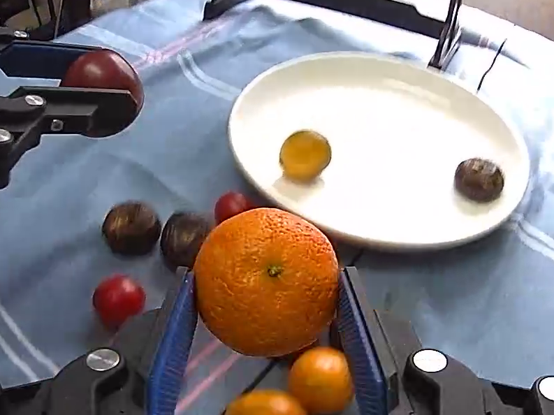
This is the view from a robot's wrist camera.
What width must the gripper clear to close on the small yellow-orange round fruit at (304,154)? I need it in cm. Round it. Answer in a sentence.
A grasp on the small yellow-orange round fruit at (304,154) requires a jaw opening of about 4 centimeters.

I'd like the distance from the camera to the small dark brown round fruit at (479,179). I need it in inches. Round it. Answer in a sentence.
From the viewpoint of this photo, the small dark brown round fruit at (479,179) is 12 inches away.

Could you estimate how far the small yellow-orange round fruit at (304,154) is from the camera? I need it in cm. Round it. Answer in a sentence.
The estimated depth of the small yellow-orange round fruit at (304,154) from the camera is 31 centimeters.

